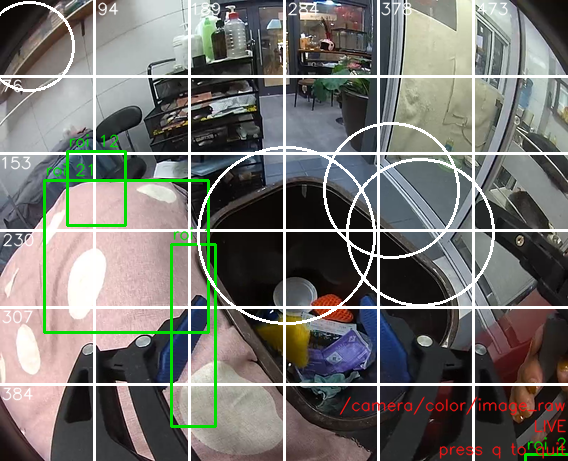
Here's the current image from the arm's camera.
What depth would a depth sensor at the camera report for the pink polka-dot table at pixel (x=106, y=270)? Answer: Depth: 0.148m.
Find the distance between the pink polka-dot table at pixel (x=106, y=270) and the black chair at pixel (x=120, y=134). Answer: 1.201m or so.
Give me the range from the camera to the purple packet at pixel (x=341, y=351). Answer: That's 0.330m.
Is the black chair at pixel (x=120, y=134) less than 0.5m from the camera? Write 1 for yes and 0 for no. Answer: 0
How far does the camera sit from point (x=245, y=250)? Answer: Looks like 0.337m.
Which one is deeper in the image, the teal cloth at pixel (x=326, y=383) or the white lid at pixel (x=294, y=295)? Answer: That's the white lid.
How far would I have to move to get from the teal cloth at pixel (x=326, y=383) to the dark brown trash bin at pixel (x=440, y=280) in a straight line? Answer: I'd say 0.236m.
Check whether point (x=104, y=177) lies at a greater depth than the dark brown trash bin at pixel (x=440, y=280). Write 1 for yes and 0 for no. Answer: 1
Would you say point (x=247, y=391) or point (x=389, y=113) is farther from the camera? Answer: It's point (x=389, y=113).
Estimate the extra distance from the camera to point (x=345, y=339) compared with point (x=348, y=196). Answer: The gap is 0.049m.
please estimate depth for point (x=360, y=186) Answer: Maybe 1.371m.
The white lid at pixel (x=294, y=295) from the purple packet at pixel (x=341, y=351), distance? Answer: My estimate is 0.168m.
